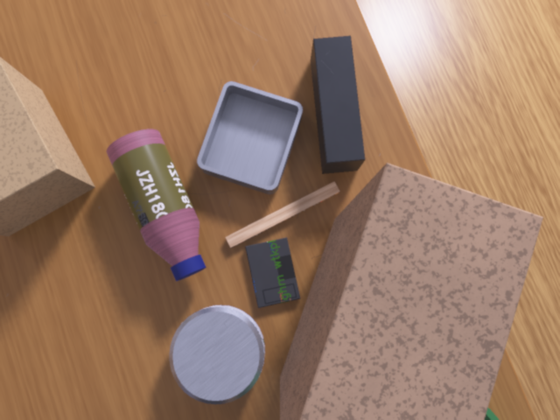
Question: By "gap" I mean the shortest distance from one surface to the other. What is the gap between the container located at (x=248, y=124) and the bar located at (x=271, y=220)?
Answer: 1.8 centimeters

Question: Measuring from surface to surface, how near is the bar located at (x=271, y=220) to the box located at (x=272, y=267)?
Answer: 0.5 centimeters

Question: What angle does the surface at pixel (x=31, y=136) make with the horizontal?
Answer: 0 deg

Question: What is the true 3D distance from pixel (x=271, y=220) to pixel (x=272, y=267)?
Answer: 4.5 centimeters

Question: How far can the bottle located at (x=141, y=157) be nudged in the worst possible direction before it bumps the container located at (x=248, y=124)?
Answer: 2.1 centimeters

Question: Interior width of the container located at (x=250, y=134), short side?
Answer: 7.3 centimeters

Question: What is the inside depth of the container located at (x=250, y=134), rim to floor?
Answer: 2.2 centimeters

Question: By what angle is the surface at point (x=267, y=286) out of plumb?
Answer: 90 deg

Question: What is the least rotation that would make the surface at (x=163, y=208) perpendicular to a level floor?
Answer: 80 deg

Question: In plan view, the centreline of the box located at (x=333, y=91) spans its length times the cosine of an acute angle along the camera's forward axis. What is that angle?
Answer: 6 deg

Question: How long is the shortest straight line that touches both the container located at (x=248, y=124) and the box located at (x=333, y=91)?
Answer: 1.5 centimeters

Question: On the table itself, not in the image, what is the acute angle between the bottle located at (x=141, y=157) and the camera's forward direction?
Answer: 25 deg

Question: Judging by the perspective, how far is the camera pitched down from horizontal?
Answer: 82 deg

